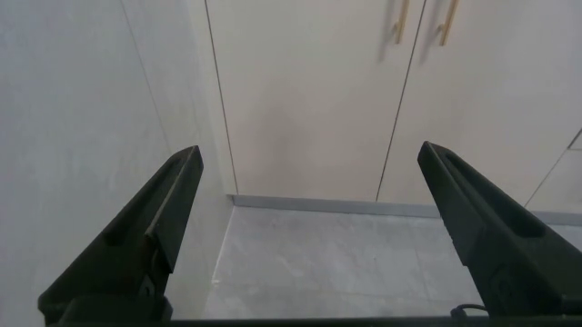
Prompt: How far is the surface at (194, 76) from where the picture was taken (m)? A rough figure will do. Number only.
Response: 0.60

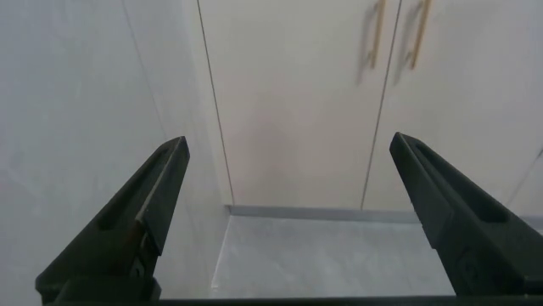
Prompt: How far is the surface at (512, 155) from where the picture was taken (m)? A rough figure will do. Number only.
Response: 0.69

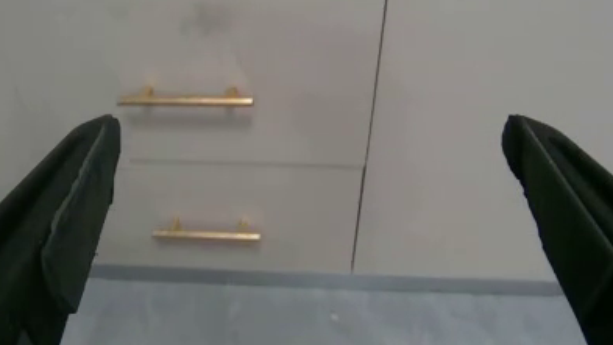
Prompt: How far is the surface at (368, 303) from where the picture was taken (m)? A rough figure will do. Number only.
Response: 0.82

